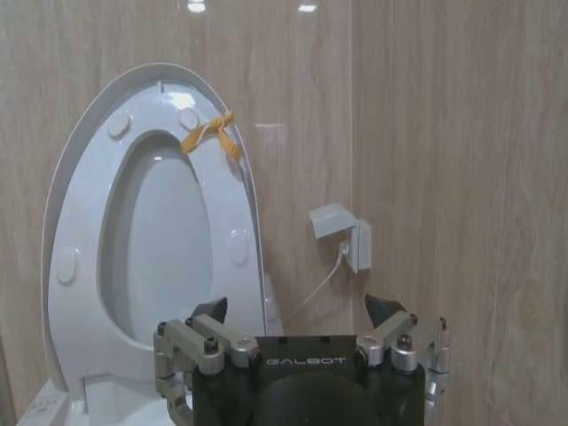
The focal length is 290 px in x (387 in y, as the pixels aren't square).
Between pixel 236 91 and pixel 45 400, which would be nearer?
pixel 45 400

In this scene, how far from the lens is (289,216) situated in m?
0.864

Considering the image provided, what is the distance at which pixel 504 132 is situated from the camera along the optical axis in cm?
32.9

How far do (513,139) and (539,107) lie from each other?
0.035 metres

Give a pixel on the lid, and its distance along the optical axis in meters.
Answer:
(160, 240), 0.564 meters

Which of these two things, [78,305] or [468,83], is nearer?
[468,83]

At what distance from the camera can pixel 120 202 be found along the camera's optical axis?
0.541 metres

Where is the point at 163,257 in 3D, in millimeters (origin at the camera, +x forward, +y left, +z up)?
(563, 243, -63)

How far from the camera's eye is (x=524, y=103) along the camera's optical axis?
30.4 centimetres

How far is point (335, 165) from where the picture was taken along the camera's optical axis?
0.859 m

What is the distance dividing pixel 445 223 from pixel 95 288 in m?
0.589

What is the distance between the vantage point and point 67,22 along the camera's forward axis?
0.749 metres

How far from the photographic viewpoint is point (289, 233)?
0.868 m

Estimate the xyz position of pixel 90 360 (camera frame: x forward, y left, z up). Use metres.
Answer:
(0.503, 0.349, -0.195)

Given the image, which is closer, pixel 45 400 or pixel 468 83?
pixel 468 83

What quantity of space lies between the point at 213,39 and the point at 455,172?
2.196 ft

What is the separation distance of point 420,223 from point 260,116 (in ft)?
1.648

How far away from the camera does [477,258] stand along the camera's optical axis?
1.225ft
